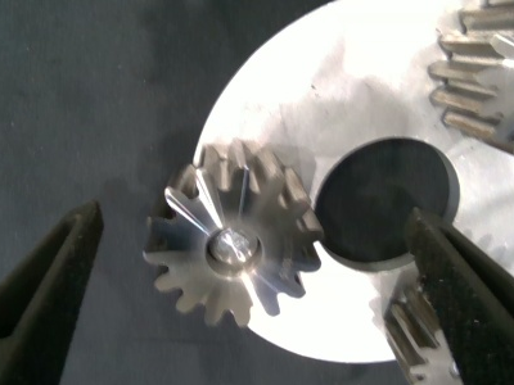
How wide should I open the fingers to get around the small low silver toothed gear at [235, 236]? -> 4.7cm
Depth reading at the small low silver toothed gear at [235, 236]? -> 11.6cm
